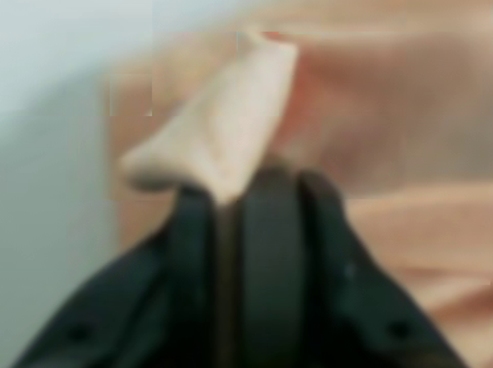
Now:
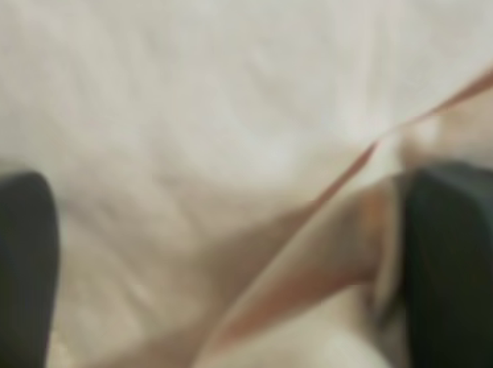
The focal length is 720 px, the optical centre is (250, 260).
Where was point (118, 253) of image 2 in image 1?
out of view
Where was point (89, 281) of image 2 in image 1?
out of view
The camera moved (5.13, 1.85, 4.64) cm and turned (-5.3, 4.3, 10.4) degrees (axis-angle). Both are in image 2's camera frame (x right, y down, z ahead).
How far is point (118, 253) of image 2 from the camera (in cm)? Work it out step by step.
Same point in image 1: out of view, so can't triangulate
Depth ~ 11.2 cm
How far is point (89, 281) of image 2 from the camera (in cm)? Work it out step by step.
Same point in image 1: out of view, so can't triangulate
Depth ~ 11.3 cm
